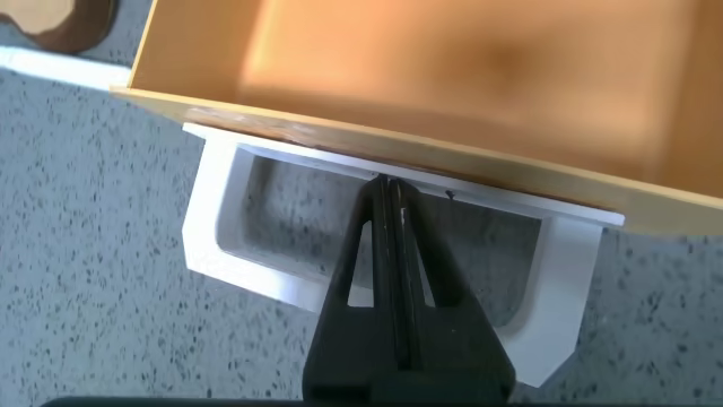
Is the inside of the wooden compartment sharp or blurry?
Blurry
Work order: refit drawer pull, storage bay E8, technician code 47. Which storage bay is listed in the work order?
Bay E8
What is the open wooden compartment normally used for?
Storing things
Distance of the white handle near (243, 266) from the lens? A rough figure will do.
15cm
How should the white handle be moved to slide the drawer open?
Pull it straight outwards
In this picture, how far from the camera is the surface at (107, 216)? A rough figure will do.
21cm
